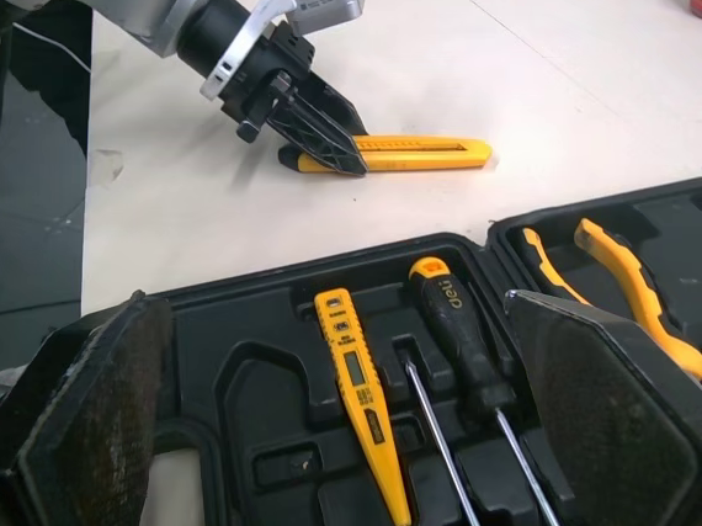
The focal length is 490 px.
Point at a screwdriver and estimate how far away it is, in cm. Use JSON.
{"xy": [448, 306], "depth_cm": 22.6}
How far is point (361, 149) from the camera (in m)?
0.33
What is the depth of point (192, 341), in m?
0.23
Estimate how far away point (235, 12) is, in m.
0.28
